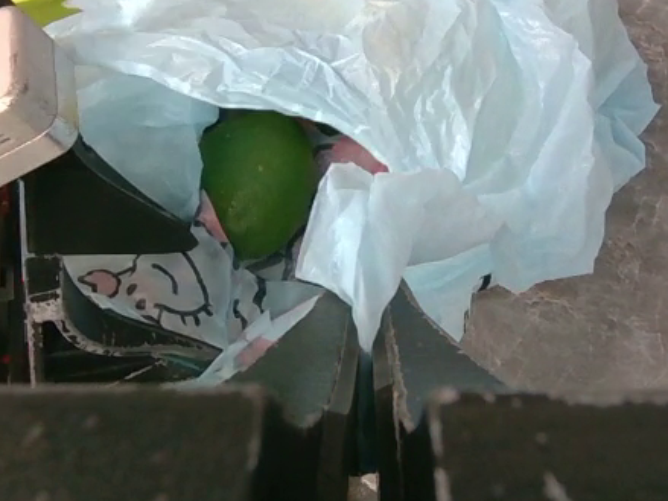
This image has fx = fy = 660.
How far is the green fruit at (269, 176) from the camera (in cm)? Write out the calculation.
Physical span ≈ 5.8 cm
Endpoints: (212, 203), (312, 156)
Span in the image = √((312 − 212)² + (203 − 156)²) = 110 px
Distance from the camera = focal length × physical span / span in the image = 660 × 5.8 / 110 = 34.8 cm
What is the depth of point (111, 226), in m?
0.254
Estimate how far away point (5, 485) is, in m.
0.031
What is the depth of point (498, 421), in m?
0.033
